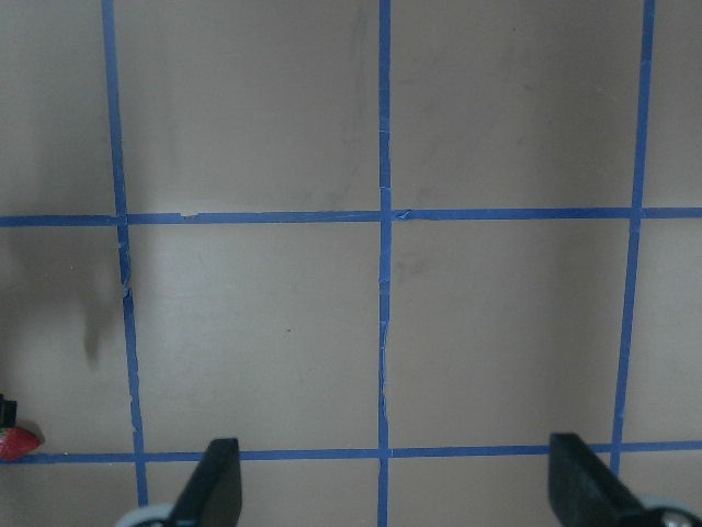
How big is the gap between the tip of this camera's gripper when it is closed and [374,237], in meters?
0.328

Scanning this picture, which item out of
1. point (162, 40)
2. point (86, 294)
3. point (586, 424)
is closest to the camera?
point (162, 40)

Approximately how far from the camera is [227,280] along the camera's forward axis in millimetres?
480

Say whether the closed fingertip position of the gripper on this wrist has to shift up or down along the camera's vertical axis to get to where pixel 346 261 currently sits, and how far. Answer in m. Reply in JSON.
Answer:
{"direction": "up", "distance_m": 0.061}

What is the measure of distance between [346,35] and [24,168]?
31.2 cm

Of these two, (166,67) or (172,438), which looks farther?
(172,438)

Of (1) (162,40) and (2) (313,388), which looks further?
(2) (313,388)

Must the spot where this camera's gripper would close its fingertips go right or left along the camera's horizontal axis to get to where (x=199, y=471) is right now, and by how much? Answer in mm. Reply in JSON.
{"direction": "left", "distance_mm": 50}

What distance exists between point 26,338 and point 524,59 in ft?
1.739

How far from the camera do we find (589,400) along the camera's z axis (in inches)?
20.11

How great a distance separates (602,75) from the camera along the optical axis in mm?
457

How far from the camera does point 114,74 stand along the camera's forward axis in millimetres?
446

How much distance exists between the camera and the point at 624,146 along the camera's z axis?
1.537 feet

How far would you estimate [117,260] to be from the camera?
47.4 centimetres

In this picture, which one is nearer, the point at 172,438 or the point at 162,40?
the point at 162,40

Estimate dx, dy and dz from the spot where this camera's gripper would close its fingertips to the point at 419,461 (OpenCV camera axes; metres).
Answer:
(0.056, 0.142, 0.357)

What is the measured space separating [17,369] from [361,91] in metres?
0.420

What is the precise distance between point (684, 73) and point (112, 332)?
1.910 feet

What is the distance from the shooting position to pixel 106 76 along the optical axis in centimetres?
44.6

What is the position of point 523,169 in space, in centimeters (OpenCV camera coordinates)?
(15.8, -8.8, 47.0)

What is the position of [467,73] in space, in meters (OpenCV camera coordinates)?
(0.103, -0.172, 0.454)

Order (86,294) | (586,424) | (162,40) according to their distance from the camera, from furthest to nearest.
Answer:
(586,424) > (86,294) > (162,40)

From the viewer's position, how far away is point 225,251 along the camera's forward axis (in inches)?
18.72

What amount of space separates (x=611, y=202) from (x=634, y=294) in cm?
9.4

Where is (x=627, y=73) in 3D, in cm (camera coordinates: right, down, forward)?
(24.9, -17.3, 45.7)

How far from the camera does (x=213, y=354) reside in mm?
492

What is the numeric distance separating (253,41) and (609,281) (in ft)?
1.306
